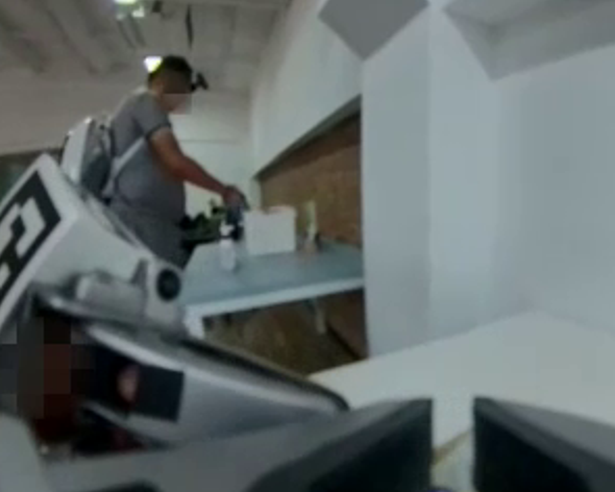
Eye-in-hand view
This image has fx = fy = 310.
**Question:** Camera distance of point (x=390, y=278) (inches)?
**Answer:** 33.7 in

**Question:** How far does point (x=388, y=205) lie from the point of view of this shot (inches)?
**Answer:** 32.7 in

**Question:** Next, the distance between point (x=420, y=234) and point (x=334, y=313). In inches, please.
**Answer:** 62.0 in

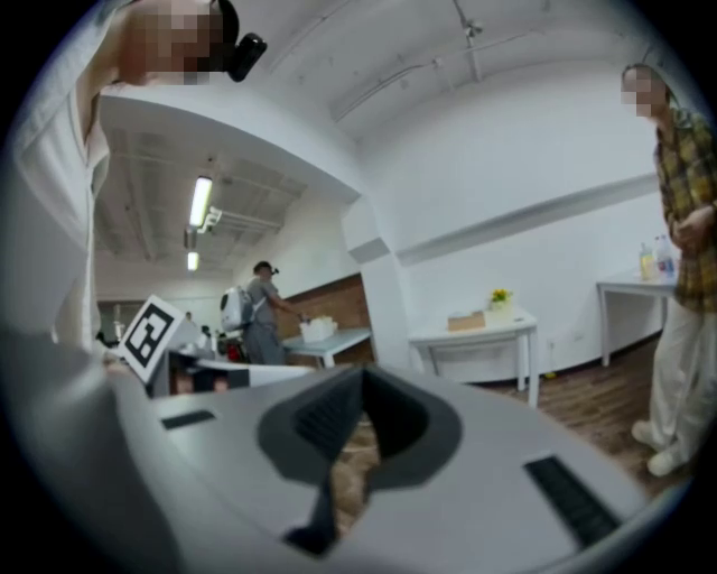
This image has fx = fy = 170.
**Question:** Camera distance of point (x=298, y=222) (inches)?
**Answer:** 104.1 in

**Question:** How far does point (x=504, y=370) lie from the point of view of this shot (inches)?
**Answer:** 43.8 in

**Question:** Next, the distance between point (x=298, y=222) and point (x=504, y=370). In inches, please.
**Answer:** 129.1 in

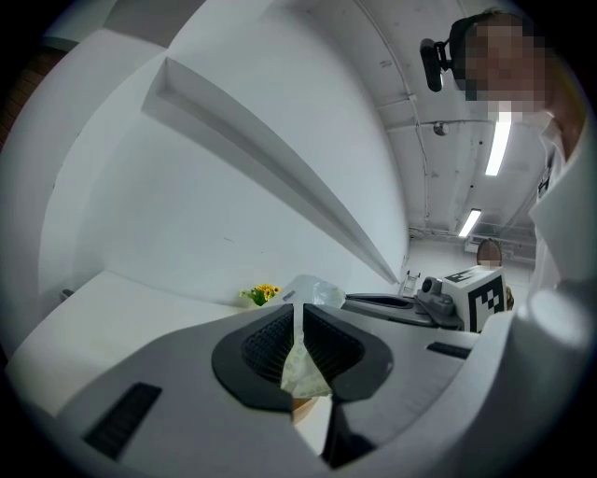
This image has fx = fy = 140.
**Question:** Camera distance of point (x=174, y=217) (inches)?
**Answer:** 15.8 in

**Question:** How far does point (x=284, y=213) lie from the point of view of this shot (inches)?
**Answer:** 28.6 in

**Question:** Next, the distance between point (x=315, y=106) and point (x=423, y=246). In inches, please.
**Answer:** 205.8 in

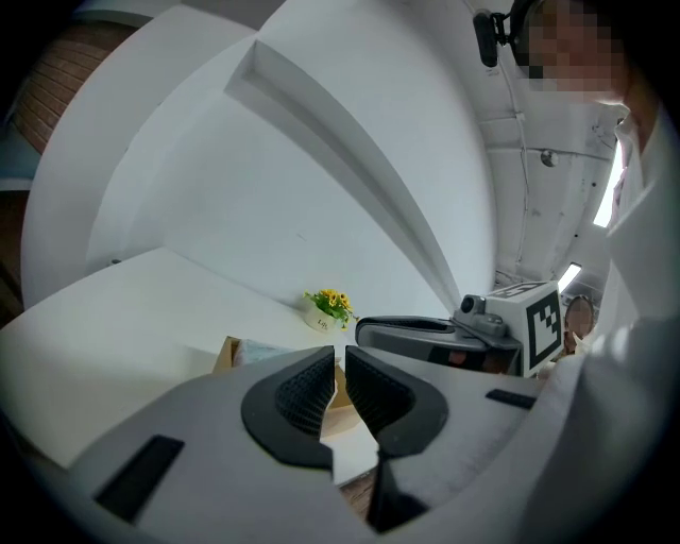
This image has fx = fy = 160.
**Question:** Camera distance of point (x=339, y=270) (inches)?
**Answer:** 30.0 in

**Question:** How far does point (x=302, y=248) lie from the point of view of this shot (inches)?
**Answer:** 24.9 in

**Question:** Next, the distance between point (x=339, y=270) and point (x=485, y=319). In inches, please.
**Answer:** 25.9 in

